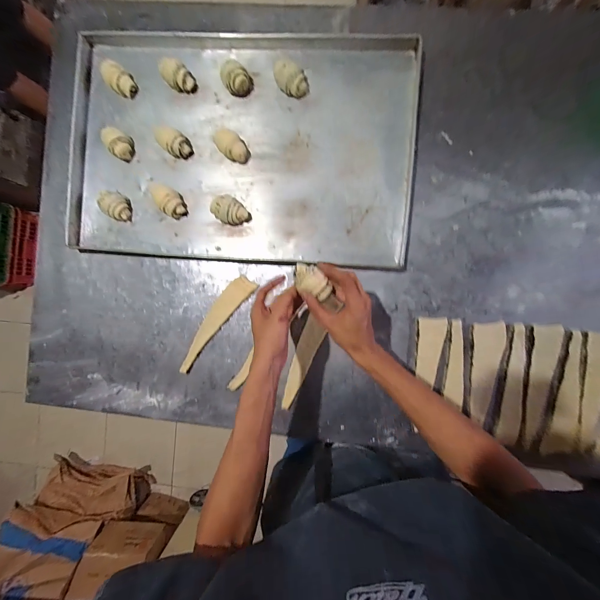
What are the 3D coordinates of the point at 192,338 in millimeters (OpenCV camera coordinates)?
(-229, 82, 576)

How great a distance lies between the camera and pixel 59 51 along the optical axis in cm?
58.2

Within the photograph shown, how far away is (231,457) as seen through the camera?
0.360m

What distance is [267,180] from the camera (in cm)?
55.3

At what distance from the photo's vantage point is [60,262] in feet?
1.944

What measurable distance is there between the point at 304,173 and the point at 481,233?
366 millimetres

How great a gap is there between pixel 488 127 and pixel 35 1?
207.0 cm

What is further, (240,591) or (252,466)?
(252,466)

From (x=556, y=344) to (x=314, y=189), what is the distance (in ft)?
1.833

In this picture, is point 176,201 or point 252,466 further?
point 176,201

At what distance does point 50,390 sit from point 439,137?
988 mm

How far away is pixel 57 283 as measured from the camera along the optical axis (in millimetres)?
595

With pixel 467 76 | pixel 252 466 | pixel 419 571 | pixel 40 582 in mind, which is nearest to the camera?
pixel 419 571

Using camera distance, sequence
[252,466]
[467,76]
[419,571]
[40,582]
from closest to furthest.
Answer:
[419,571]
[252,466]
[467,76]
[40,582]

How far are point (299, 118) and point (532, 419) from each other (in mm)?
753

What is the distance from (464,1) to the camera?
1.039 meters

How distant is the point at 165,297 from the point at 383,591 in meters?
0.561

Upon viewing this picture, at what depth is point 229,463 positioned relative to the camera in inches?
14.14

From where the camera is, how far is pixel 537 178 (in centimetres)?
51.9

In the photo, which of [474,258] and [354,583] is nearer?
[354,583]

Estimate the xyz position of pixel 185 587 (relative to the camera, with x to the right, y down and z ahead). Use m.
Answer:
(-0.112, 0.281, 0.265)

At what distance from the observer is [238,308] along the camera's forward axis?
57.0 cm

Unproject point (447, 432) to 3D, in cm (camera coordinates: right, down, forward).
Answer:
(19.3, 17.3, 35.5)
